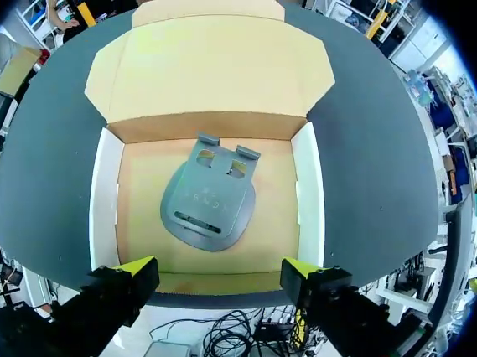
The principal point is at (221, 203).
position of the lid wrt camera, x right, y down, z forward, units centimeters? (-0.8, -10.8, 13.1)
